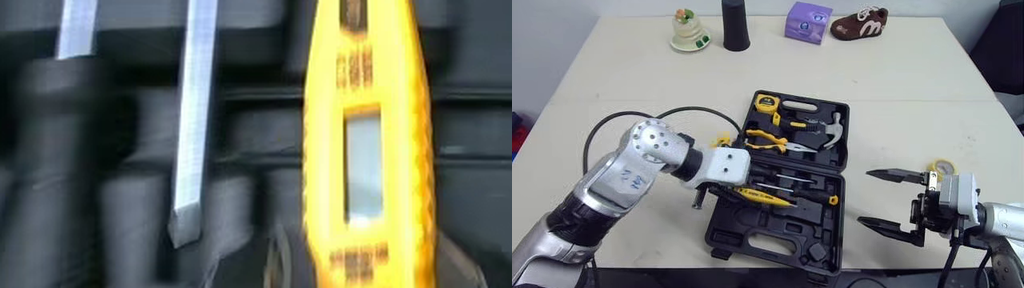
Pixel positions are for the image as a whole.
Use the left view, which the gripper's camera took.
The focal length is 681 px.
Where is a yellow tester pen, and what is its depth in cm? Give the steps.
Position in the image: (371, 156)
Edges: (304, 174), (431, 169)
Apparent span = √((431 − 304)² + (174 − 169)²) = 127 px
Actual span ≈ 1.8 cm
Distance from the camera = focal length × actual span / apparent span = 681 × 1.8 / 127 = 9.7 cm
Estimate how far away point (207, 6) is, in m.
0.13
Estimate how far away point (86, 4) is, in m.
0.13
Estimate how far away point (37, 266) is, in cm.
11.7
